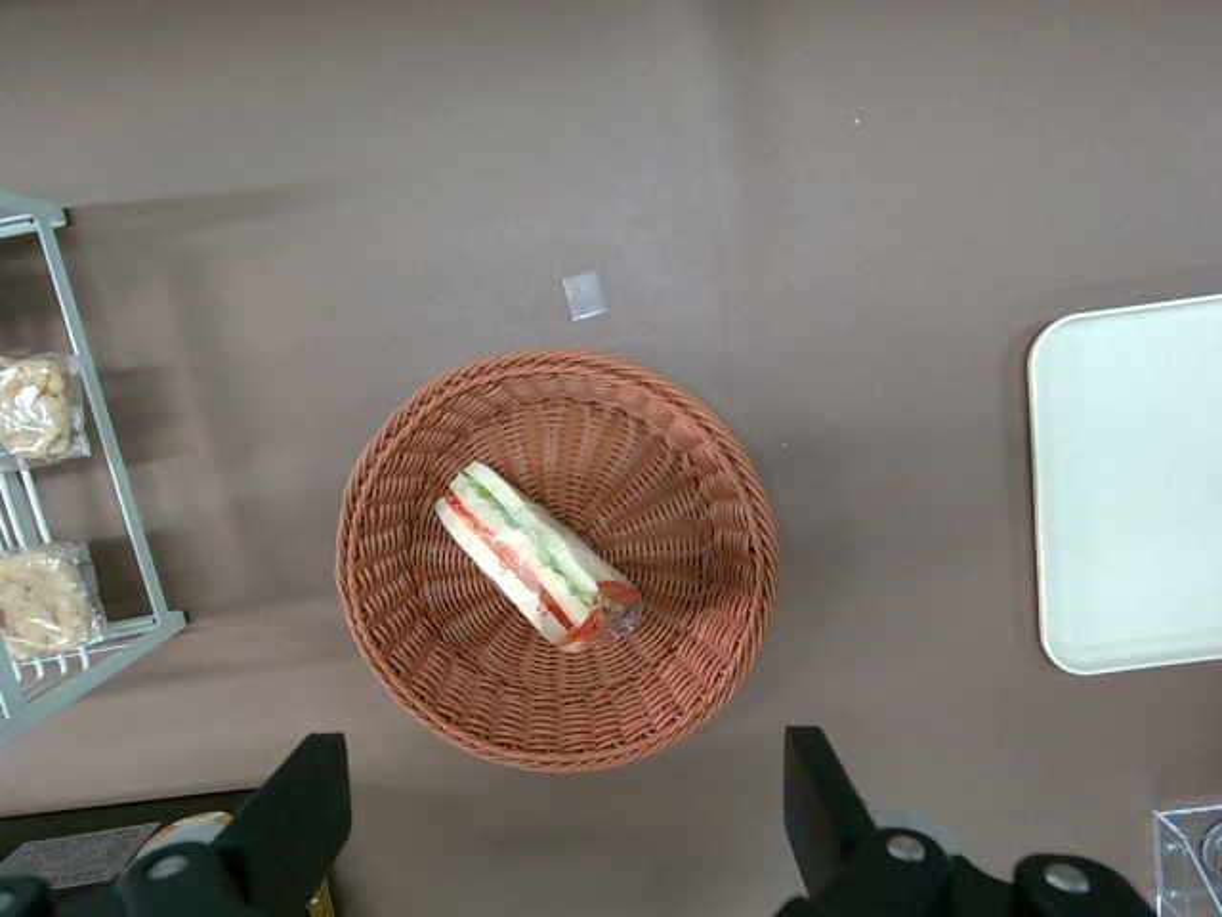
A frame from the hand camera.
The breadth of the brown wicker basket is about 11.6 inches.
